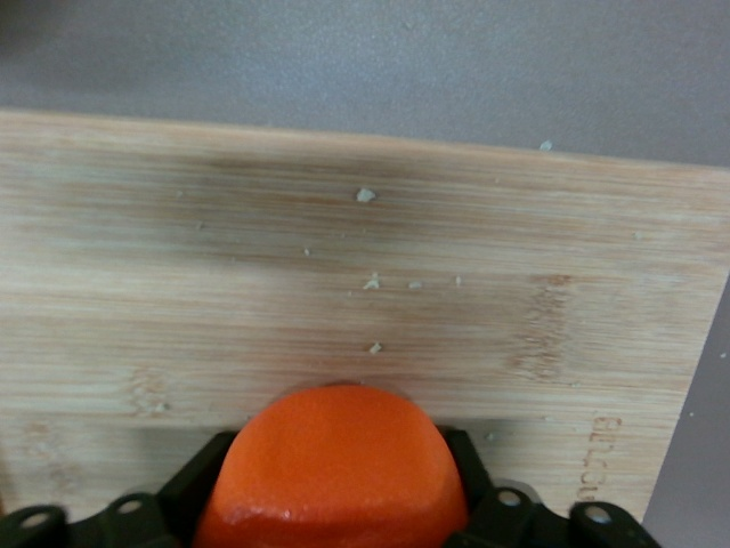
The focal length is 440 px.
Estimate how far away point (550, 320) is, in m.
0.14
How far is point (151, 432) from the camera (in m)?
0.14
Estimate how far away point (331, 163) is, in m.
0.12
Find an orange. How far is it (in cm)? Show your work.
Pixel: (343, 465)
Opposite edges: (222, 466), (455, 466)
Span in pixels = 455 - 222 = 233 px
Actual span ≈ 6.1 cm
Depth = focal length * actual span / span in pixels = 440 * 6.1 / 233 = 11.5 cm
